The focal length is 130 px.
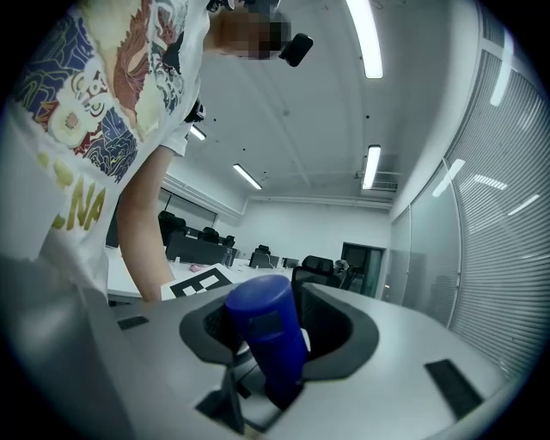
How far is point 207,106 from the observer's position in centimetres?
215.7
